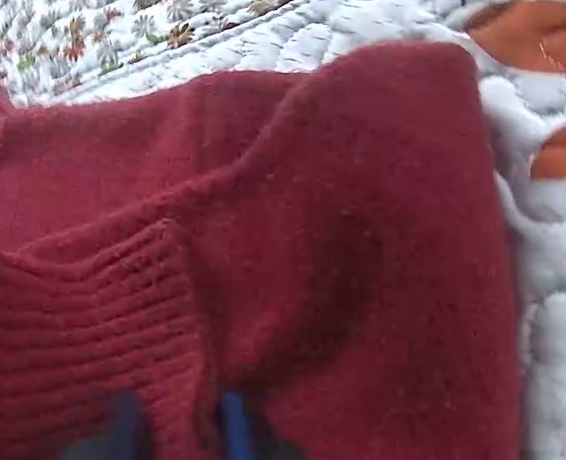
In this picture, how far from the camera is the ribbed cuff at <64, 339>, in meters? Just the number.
0.111
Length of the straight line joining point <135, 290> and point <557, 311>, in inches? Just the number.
4.2
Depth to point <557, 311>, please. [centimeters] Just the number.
9.7
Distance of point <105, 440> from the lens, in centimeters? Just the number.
8.4
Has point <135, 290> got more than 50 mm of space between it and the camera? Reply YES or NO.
YES
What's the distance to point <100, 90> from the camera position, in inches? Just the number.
7.3
